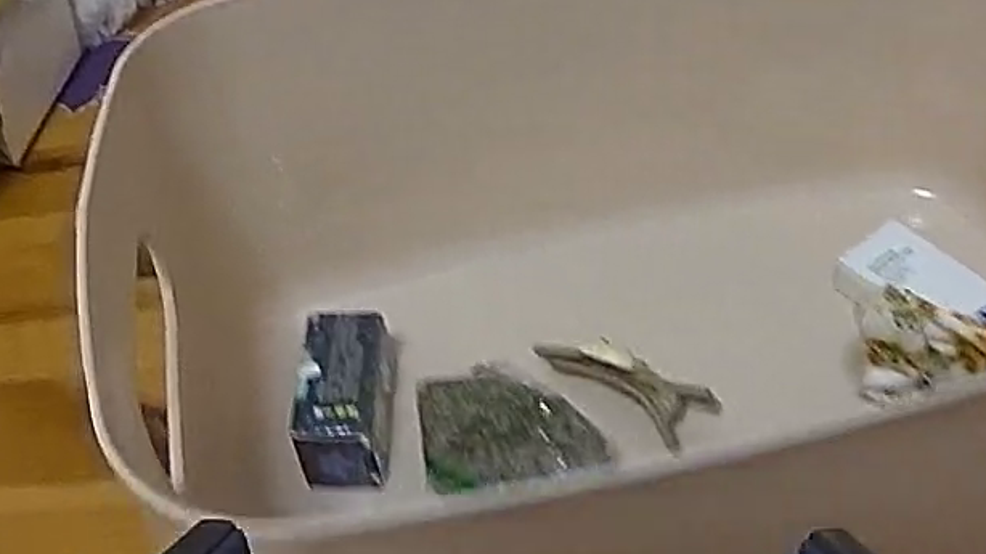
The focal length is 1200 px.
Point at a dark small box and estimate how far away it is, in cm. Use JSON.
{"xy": [346, 400], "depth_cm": 33.9}
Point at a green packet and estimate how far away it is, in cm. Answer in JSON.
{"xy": [511, 432], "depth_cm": 32.6}
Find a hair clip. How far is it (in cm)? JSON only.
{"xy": [631, 384], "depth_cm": 36.4}
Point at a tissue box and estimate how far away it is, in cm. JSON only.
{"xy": [13, 47], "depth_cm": 47.9}
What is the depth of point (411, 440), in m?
0.356
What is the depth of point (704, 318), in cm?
39.0
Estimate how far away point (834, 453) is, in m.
0.206
